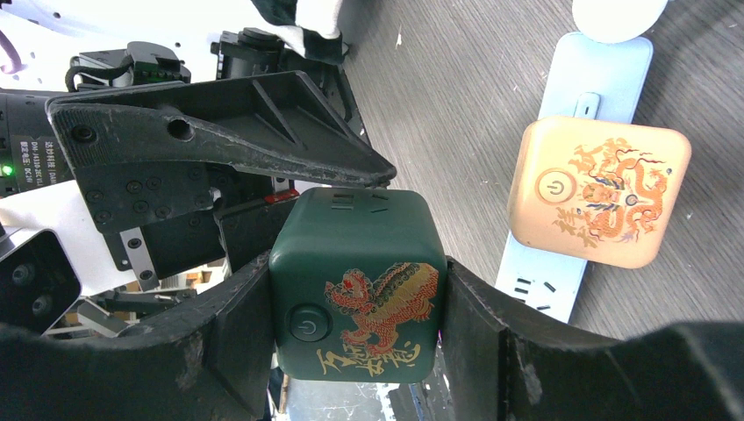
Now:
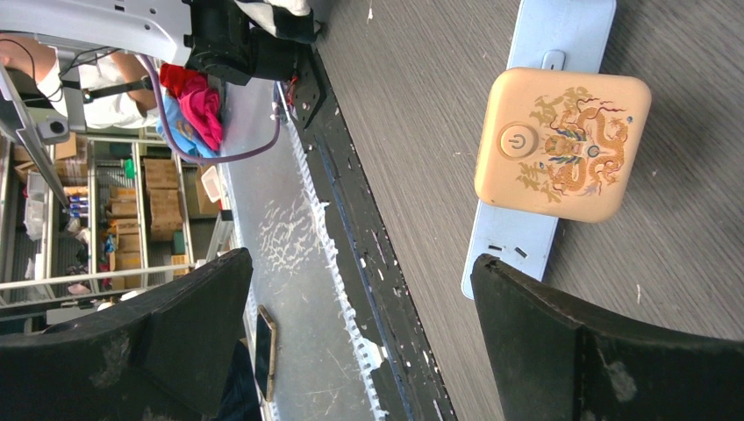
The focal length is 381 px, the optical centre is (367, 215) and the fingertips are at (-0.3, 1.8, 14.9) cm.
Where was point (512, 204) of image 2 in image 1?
[548, 247]
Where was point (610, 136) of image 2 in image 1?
[648, 186]
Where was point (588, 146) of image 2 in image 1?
[626, 195]
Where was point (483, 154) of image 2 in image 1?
[520, 197]
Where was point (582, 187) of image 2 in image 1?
[618, 234]
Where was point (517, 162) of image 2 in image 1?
[555, 206]
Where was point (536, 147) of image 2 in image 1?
[574, 194]
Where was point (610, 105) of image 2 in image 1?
[649, 157]
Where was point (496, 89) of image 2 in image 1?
[535, 135]
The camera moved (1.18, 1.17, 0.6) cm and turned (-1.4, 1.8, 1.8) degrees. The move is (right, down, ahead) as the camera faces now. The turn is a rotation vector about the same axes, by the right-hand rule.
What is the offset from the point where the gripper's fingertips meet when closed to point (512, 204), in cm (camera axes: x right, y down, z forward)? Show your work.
Same point in image 1: (548, 247)
Lens distortion: small
Without the rotation = (548, 247) rotated by (1.4, -1.8, -1.8) degrees = (534, 232)
Shift in y = 232 - 204 = 28 px
Pixels from centre = 232 - 215 = 17 px
Depth = (focal length * move down - pixels from centre * move ahead) / shift = (381 * 1.17 - 17 * 0.6) / 28 = (445.77 - 10.2) / 28 = 435.57 / 28 = 15.6 cm
Right of the camera = (x - centre x) * depth / focal length = (512 - 367) * 15.6 / 381 = 5.9 cm
Down from the camera = (y - centre y) * depth / focal length = (204 - 215) * 15.6 / 381 = -0.5 cm
Offset = (right, down, depth) - fingertips = (5.9, -0.5, 15.6) - (-0.3, 1.8, 14.9) = (6.2, -2.3, 0.7) cm
Between the fingers? no
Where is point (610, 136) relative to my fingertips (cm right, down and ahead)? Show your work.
Same point in image 1: (648, 186)
Lens distortion: small
Without the rotation = (648, 186) rotated by (1.4, -1.8, -1.8) degrees = (629, 169)
Shift in y = 169 - 136 = 33 px
Pixels from centre = 169 - 215 = -46 px
Depth = (focal length * move down - pixels from centre * move ahead) / shift = (381 * 1.17 - (-46) * 0.6) / 33 = (445.77 - (-27.6)) / 33 = 473.37 / 33 = 14.3 cm
Right of the camera = (x - centre x) * depth / focal length = (610 - 367) * 14.3 / 381 = 9.1 cm
Down from the camera = (y - centre y) * depth / focal length = (136 - 215) * 14.3 / 381 = -3.0 cm
Offset = (right, down, depth) - fingertips = (9.1, -3.0, 14.3) - (-0.3, 1.8, 14.9) = (9.4, -4.8, -0.6) cm
Between the fingers? no
